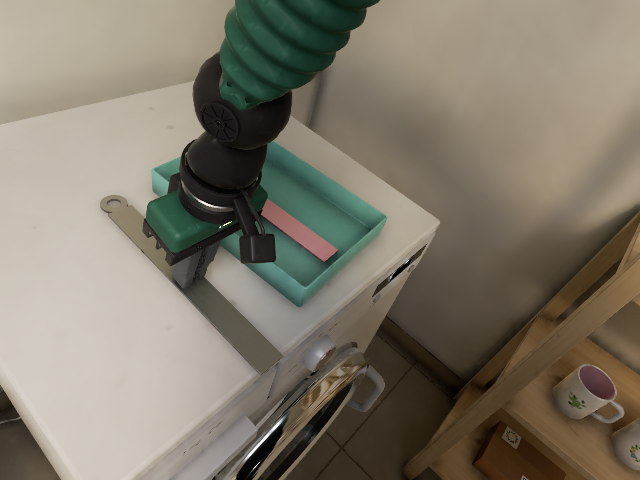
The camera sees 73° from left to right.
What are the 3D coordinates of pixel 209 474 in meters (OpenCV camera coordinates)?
(-0.118, 0.251, 0.465)

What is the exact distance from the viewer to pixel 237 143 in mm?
312

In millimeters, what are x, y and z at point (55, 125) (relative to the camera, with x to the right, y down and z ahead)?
(-411, -178, 675)

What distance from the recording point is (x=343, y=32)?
0.251 meters

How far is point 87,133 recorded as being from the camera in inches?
26.75

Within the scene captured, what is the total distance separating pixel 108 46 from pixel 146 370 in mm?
615

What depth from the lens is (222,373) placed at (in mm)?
459

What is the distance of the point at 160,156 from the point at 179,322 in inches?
12.18

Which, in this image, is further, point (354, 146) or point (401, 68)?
point (354, 146)

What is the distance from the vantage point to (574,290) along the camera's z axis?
102.2 centimetres

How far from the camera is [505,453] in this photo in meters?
1.166

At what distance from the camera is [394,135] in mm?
1222

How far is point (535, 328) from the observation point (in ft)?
3.500

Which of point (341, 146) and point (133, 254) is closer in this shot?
point (133, 254)

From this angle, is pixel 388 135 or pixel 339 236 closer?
pixel 339 236

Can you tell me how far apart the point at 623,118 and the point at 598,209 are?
7.86 inches

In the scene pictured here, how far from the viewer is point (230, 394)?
447 mm

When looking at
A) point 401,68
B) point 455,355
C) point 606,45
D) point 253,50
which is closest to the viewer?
point 253,50

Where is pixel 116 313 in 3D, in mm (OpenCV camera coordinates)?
(-224, 81, 479)

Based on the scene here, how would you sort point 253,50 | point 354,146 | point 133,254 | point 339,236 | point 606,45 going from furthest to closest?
point 354,146 > point 606,45 > point 339,236 > point 133,254 > point 253,50

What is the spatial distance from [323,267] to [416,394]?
103.6 centimetres

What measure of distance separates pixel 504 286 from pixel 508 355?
0.667ft

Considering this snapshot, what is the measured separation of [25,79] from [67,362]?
0.524 meters
